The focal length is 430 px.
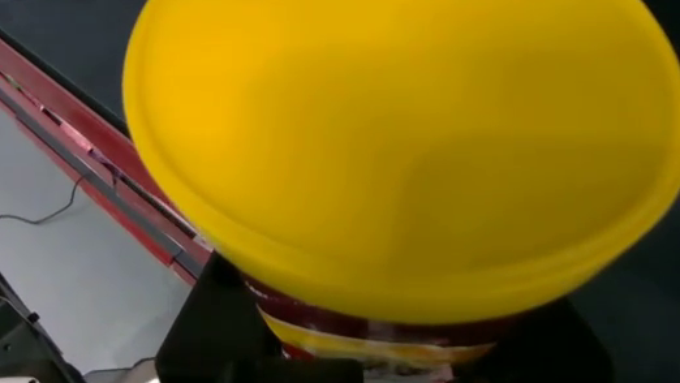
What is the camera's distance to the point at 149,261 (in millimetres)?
1283

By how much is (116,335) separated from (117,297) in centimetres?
10.8

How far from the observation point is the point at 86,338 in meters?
1.21

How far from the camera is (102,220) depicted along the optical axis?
4.445 ft

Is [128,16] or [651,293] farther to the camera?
[128,16]

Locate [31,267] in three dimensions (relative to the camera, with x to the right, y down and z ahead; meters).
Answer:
(-0.974, 0.241, 1.319)

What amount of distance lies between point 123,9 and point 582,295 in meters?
0.51

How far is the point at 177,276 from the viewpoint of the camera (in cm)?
125.2

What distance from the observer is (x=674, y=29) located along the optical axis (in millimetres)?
320

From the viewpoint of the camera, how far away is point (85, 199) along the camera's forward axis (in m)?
1.39

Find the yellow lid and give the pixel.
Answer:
[412,123]

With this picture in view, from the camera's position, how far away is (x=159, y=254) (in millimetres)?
1251

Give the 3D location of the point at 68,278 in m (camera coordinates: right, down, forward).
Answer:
(-0.836, 0.267, 1.291)

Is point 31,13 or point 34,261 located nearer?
point 31,13

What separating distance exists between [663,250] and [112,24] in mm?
535

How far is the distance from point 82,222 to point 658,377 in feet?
4.93

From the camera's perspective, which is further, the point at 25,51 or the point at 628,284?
the point at 25,51

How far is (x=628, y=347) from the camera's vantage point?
26.8 cm
